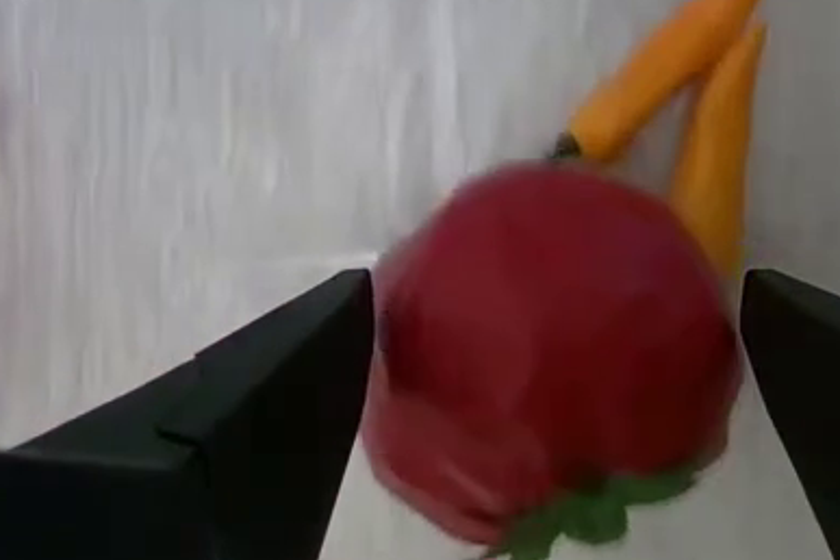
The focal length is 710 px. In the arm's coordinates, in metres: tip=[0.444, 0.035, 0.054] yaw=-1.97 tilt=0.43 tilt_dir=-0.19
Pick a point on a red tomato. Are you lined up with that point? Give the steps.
Red tomato: at (554, 346)
Going straight down, the gripper lands at: (563, 314)
Error right in the picture ≈ -0.001 m
Error up in the picture ≈ -0.003 m
Picture right, in the arm's axes = (cos(yaw), sin(yaw)) = (cos(-1.97), sin(-1.97)) = (-0.389, -0.921)
Picture up, in the arm's axes = (-sin(yaw), cos(yaw)) = (0.921, -0.389)
Move = error right * picture right + error up * picture up = -0.001 * (-0.389, -0.921) + (-0.003) * (0.921, -0.389) = (-0.002, 0.002) m
New position = tip + move = (0.444, 0.035) + (-0.002, 0.002) = (0.442, 0.037) m
Distance to move = sqrt((-0.002)^2 + 0.002^2) = 0.003 m
Lined up (within 0.02 m)? 0.003 < 0.02, so yes
